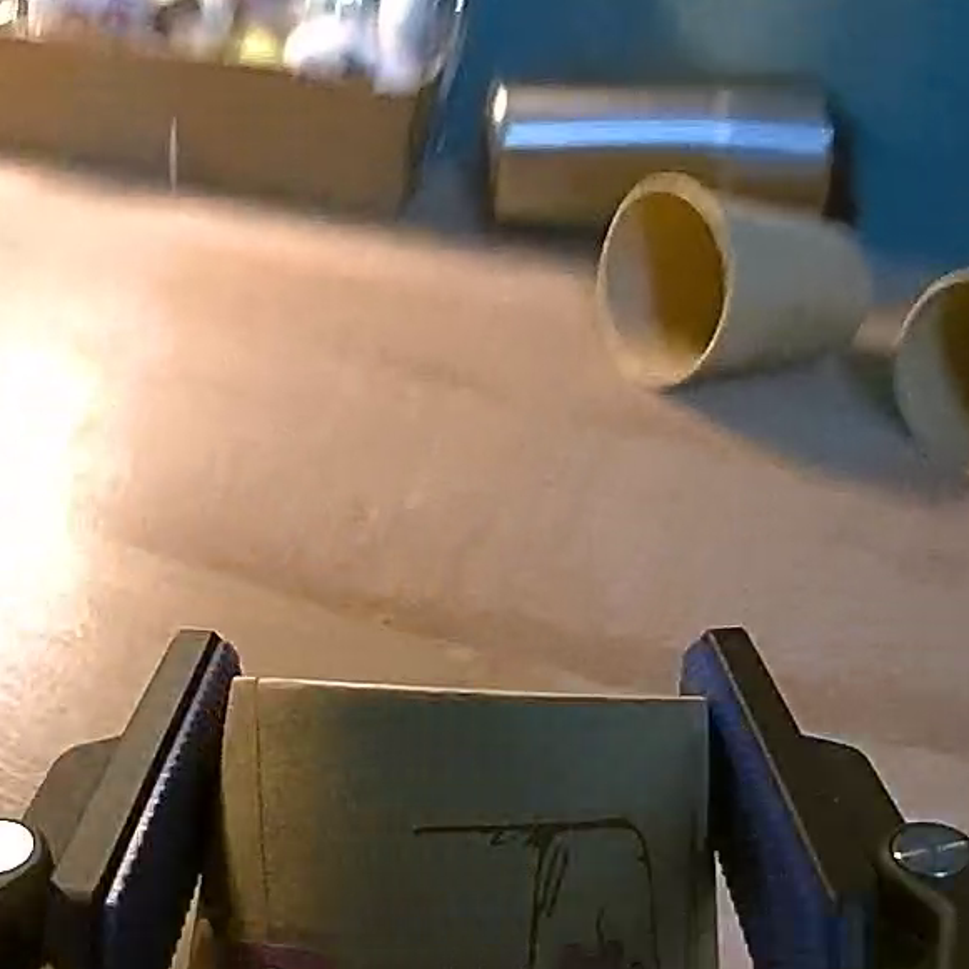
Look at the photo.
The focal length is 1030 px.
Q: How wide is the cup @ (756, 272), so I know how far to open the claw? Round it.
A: 6 cm.
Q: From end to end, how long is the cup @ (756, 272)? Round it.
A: 10 cm.
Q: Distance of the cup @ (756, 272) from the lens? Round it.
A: 33 cm.
